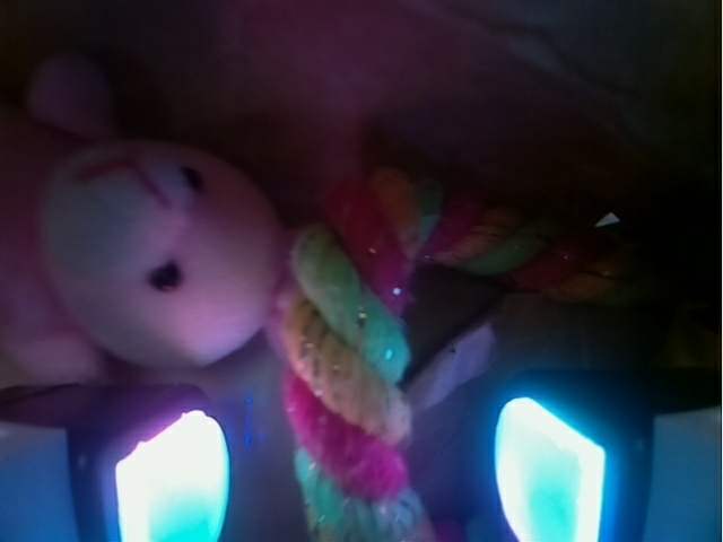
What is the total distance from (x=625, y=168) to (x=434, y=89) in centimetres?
4.3

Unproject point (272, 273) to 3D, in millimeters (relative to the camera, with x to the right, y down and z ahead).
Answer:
(-12, 0, 66)

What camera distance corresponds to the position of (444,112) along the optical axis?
0.07m

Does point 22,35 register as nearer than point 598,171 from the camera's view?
Yes

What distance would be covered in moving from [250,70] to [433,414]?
0.251 feet

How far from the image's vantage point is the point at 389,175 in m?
0.06

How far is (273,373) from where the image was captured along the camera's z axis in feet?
0.28

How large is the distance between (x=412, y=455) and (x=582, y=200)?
66 mm

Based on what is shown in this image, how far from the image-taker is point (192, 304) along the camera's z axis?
0.06 metres

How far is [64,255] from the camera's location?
50 millimetres

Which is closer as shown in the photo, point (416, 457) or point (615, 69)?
point (615, 69)

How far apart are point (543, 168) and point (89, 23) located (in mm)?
84

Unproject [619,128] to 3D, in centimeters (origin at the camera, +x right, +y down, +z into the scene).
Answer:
(5.2, -2.8, 6.6)

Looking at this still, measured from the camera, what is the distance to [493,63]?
0.06 m

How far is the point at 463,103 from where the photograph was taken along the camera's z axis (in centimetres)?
6.6

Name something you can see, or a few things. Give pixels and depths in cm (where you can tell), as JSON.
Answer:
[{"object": "pink plush", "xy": [158, 261], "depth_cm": 5.2}, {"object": "multicolored rope", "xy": [345, 373]}]

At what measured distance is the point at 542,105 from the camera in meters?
0.07

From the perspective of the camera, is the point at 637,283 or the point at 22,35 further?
the point at 637,283
